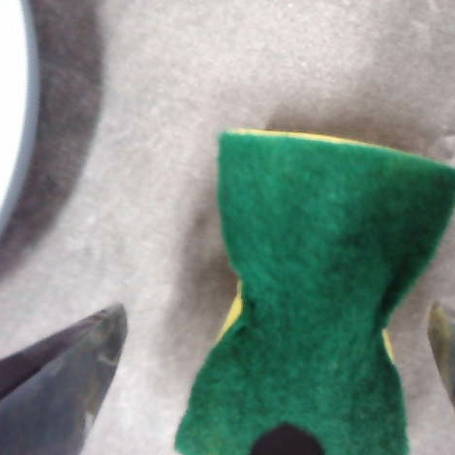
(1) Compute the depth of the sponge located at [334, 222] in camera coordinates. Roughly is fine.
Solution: From the lens, the sponge is about 12cm away.
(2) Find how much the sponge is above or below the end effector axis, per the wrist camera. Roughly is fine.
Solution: On the wrist cam picture, the sponge is away from where the fingers aim, vertically, by 3cm up.
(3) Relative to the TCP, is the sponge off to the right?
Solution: yes
